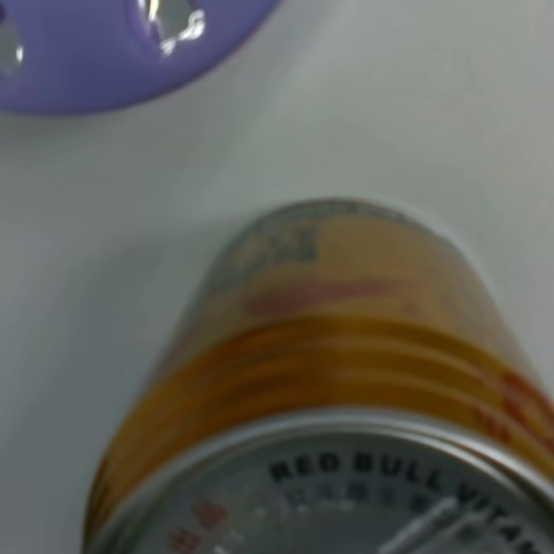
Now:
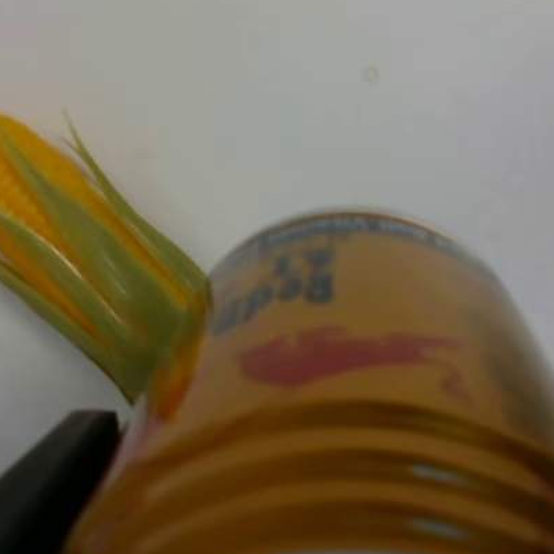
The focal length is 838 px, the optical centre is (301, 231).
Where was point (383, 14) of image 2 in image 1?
out of view
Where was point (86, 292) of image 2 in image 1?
out of view
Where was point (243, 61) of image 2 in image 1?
out of view
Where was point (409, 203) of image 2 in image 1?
out of view
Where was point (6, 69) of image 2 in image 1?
out of view
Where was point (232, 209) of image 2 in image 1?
out of view
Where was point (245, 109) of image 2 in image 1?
out of view
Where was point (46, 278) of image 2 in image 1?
out of view
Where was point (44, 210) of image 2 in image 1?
out of view
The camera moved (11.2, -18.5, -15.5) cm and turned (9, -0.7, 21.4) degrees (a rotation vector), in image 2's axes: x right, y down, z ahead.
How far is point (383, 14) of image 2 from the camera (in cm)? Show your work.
In image 1: out of view, so can't triangulate
Depth ≈ 29.0 cm
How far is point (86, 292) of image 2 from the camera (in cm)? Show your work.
In image 1: out of view, so can't triangulate
Depth ≈ 27.2 cm
